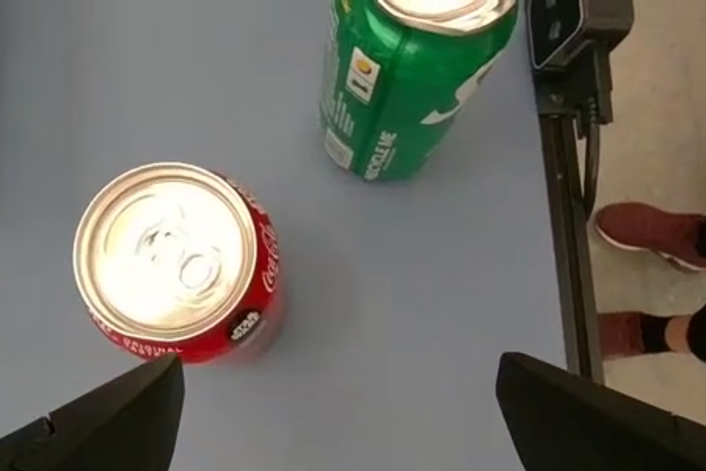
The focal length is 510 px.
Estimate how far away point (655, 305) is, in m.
1.260
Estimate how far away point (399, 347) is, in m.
0.265
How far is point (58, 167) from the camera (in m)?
0.276
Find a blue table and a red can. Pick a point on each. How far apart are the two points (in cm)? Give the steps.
Blue table: at (418, 361), depth ≈ 26.5 cm
Red can: at (181, 262), depth ≈ 14.6 cm
Difference in the image plane ≈ 10.7 cm
Depth difference = 26.5 − 14.6 = 11.9 cm
Distance = √(difference in the image plane² + depth difference²) = √(10.7² + 11.9²) = 16.0 cm
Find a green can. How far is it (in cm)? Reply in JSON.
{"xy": [405, 71], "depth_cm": 17.4}
